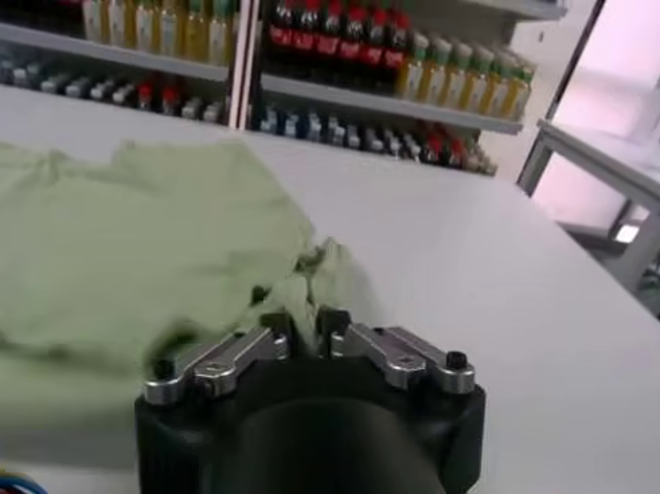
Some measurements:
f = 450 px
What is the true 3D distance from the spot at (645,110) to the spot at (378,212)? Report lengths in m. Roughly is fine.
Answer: Approximately 1.23m
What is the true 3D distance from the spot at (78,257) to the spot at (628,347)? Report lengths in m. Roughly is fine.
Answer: Approximately 0.45m
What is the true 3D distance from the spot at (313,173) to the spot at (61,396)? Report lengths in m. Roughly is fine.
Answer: Approximately 0.39m
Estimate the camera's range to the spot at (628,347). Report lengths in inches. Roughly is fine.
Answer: Approximately 15in
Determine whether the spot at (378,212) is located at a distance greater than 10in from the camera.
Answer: Yes
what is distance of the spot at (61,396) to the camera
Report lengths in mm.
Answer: Approximately 246mm
